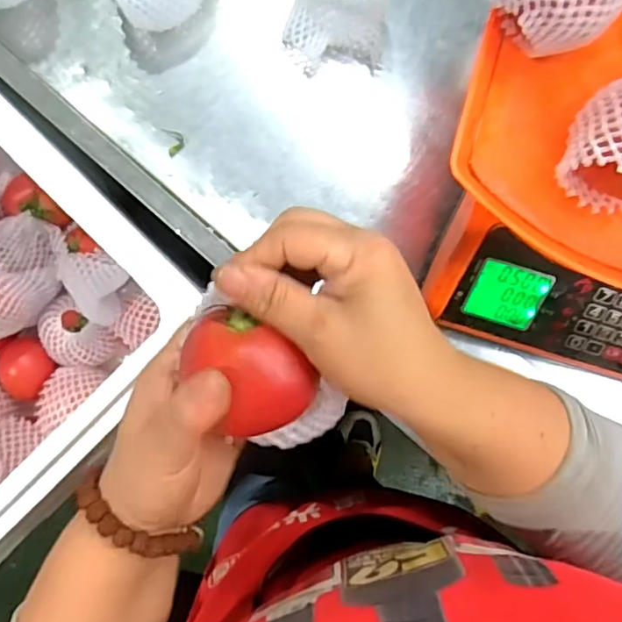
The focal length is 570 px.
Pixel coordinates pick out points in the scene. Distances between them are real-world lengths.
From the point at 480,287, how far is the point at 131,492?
0.972ft

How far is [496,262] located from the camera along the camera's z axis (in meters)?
0.439

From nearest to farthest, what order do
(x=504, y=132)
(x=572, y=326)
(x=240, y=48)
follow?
(x=504, y=132)
(x=572, y=326)
(x=240, y=48)

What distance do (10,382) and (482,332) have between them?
488mm

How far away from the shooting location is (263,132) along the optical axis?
50.2 centimetres

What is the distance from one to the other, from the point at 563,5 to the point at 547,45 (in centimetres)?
2.6

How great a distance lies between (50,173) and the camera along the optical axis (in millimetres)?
458

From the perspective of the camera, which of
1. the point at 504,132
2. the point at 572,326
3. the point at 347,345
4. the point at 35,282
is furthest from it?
the point at 35,282

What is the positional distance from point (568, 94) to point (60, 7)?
1.416ft

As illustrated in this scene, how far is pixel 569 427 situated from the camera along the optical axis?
0.276 m

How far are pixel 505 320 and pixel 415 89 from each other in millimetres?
225

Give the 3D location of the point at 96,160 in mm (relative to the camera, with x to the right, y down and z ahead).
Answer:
(-176, -124, 469)

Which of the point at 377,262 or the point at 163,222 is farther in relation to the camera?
the point at 163,222

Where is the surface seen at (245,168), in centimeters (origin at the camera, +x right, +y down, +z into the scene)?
(-5.8, -12.7, 49.8)

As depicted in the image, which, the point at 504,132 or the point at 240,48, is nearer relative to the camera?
the point at 504,132

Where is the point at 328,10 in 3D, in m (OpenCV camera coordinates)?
(0.015, -0.258, 0.471)

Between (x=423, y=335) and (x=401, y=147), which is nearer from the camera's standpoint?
(x=423, y=335)

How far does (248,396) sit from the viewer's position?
266 millimetres

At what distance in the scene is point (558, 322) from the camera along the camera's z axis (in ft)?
1.503

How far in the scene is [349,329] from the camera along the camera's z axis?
0.826 ft

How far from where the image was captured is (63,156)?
46.4cm

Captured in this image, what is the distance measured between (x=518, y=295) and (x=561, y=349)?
0.064 meters

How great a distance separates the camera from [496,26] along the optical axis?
0.381m
